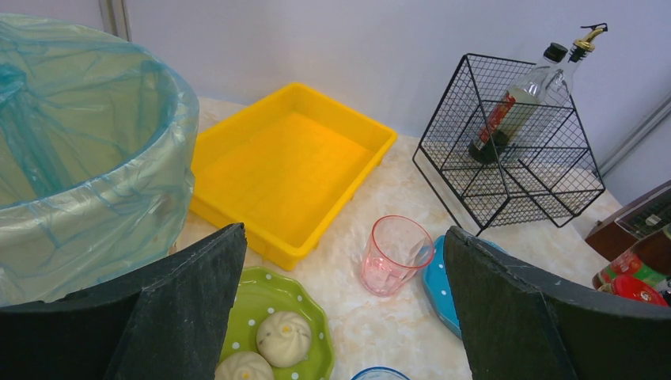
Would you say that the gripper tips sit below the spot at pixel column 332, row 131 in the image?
Yes.

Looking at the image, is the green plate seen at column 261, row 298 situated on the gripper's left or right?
In this image, the green plate seen at column 261, row 298 sits on the gripper's left.

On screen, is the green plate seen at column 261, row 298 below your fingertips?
Yes.

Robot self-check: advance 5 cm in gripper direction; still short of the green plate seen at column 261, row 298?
yes

